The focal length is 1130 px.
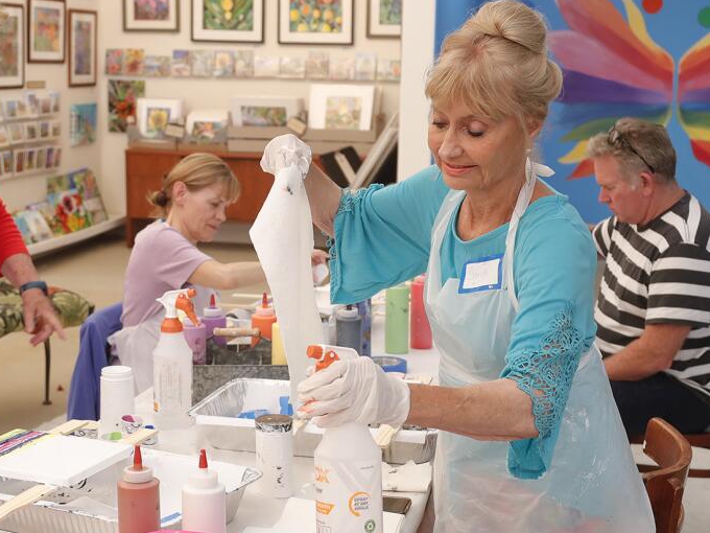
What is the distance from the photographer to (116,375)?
2428mm

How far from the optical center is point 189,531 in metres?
1.74

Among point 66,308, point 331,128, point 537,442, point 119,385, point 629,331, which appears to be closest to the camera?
point 537,442

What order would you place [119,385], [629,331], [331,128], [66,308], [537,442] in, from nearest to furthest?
[537,442]
[119,385]
[629,331]
[66,308]
[331,128]

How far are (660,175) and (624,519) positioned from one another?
1.73 meters

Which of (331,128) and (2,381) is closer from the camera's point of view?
(2,381)

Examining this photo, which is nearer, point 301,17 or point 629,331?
point 629,331

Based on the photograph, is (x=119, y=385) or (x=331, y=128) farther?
(x=331, y=128)

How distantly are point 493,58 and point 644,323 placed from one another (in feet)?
6.56

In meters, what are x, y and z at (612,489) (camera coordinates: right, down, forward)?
(0.48, 0.42, 2.14)

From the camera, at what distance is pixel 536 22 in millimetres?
1986

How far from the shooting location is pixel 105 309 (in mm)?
3801

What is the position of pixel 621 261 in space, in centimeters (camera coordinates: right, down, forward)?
(87, -1, 379)

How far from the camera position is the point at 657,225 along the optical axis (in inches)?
143

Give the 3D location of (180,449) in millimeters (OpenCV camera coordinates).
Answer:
(-382, 401, 2454)

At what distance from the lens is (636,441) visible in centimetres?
372

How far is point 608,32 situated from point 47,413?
5.58 meters

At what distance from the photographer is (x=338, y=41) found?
9474 millimetres

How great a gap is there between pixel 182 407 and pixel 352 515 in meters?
0.85

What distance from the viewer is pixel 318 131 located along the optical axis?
9.30 m

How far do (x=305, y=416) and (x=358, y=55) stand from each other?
7987mm

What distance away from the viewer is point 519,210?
6.73 ft

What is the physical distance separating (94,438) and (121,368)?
26 centimetres
